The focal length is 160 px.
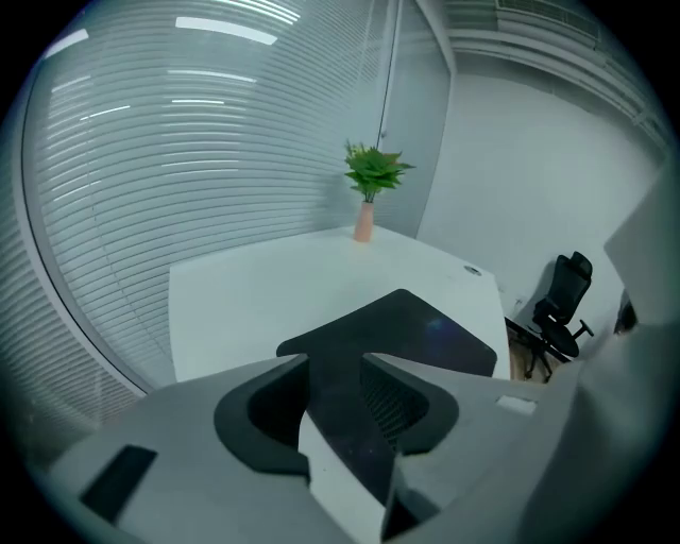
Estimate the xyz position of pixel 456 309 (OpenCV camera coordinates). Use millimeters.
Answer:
(240, 81, 289)

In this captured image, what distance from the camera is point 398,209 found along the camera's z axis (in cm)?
105.4

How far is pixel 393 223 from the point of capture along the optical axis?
1077 millimetres

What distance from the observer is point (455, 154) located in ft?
4.044

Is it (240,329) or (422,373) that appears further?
(240,329)

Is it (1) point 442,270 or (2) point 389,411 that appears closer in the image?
(2) point 389,411

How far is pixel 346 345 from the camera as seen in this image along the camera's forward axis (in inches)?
7.73

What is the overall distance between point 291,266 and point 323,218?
31.7 centimetres

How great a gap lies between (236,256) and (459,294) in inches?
21.63

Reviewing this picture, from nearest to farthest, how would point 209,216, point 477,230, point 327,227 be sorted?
point 209,216 → point 327,227 → point 477,230

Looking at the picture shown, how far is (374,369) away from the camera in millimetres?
84

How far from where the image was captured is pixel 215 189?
299 millimetres

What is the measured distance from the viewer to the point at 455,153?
1229mm

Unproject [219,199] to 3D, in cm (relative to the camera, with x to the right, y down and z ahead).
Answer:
(-29.5, -17.5, 31.6)

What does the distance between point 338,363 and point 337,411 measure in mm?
54

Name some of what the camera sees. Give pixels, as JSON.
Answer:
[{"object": "black office chair", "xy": [560, 303]}]

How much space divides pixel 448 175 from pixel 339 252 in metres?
1.735

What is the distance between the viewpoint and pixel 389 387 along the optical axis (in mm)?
70
